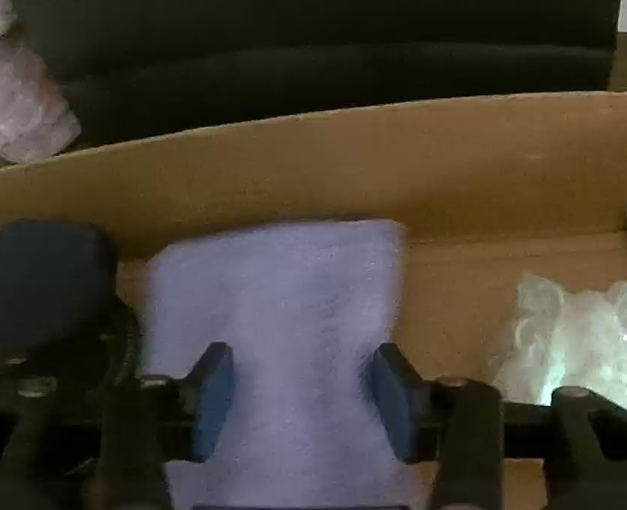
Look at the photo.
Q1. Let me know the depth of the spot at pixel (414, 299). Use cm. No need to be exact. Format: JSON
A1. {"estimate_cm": 21}

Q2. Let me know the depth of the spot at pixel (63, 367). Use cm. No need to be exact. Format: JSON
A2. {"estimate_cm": 18}

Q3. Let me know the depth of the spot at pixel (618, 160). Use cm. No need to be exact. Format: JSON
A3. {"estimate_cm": 18}

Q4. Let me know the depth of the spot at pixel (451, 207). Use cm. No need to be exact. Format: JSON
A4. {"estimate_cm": 21}

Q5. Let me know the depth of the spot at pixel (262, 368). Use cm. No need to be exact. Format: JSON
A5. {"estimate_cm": 19}

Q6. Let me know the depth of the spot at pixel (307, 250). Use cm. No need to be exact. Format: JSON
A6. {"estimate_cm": 20}

